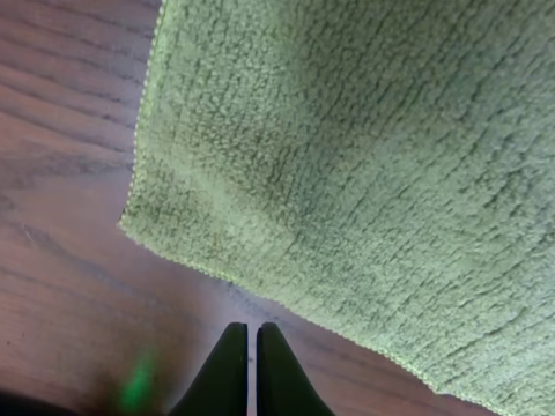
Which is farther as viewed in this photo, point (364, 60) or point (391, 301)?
point (391, 301)

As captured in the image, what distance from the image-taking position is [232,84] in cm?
10.0

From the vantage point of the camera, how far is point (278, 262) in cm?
13.0

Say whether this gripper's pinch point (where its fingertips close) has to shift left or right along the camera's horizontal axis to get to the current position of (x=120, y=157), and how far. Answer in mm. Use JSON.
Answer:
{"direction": "left", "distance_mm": 43}

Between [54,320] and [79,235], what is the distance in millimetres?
61

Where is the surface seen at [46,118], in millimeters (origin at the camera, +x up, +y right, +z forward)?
(28, -73, 113)

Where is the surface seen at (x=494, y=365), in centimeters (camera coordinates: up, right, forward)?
(-6.0, 8.2, 14.9)

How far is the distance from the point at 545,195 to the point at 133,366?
18.7cm

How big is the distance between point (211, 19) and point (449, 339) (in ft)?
0.442

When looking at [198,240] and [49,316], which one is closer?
[198,240]

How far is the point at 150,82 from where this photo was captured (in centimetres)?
10.3

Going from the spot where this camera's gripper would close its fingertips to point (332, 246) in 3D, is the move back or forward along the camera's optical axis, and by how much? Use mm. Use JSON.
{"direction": "forward", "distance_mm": 30}

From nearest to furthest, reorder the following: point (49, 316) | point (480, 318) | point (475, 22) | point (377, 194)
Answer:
point (475, 22) → point (377, 194) → point (480, 318) → point (49, 316)

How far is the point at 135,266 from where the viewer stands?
146 millimetres

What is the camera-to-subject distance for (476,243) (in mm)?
120

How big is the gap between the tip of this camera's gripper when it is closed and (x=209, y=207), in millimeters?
45

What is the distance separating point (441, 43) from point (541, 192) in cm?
5.3

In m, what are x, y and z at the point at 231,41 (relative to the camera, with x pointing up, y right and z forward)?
(0.042, -0.012, 0.094)

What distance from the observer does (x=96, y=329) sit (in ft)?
0.562

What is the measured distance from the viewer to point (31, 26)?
9.8 centimetres

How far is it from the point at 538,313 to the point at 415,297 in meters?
0.041

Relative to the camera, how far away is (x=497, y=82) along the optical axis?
95mm

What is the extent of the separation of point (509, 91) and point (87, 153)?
0.401 feet

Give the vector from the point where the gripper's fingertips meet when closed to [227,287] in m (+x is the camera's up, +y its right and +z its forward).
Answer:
(0.002, -0.012, 0.054)

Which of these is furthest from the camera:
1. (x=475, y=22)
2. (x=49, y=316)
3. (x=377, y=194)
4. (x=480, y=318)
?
(x=49, y=316)

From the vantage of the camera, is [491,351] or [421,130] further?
[491,351]

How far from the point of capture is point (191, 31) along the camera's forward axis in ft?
0.309
